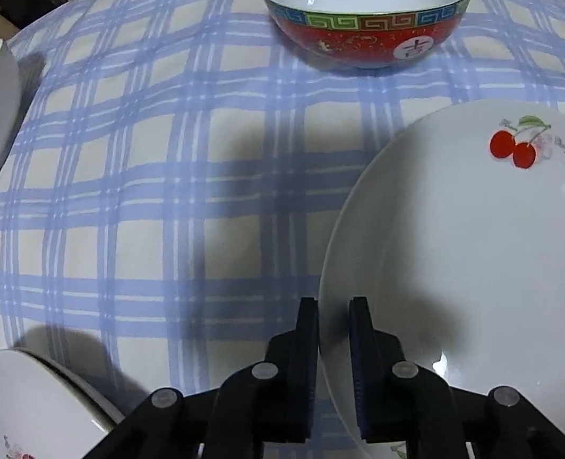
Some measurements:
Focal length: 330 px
Tell me the distance between pixel (435, 319) and pixel (495, 318). Measure in centimetres. Answer in JSON.
Answer: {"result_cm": 3.0}
Tell me the distance between pixel (100, 242) and pixel (195, 127). Measure in centimetres. Answer in JSON.
Answer: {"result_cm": 8.2}
Tell me the distance between pixel (342, 150) and pixel (111, 65). Measure in centimetres. Answer in JSON.
Answer: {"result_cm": 18.1}
Compared with pixel (100, 242), is pixel (495, 318) closer to the camera? Answer in JSON.
Answer: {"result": true}
Between pixel (221, 288) and pixel (111, 65), what's closest to the camera? Answer in JSON.
Answer: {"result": "pixel (221, 288)"}
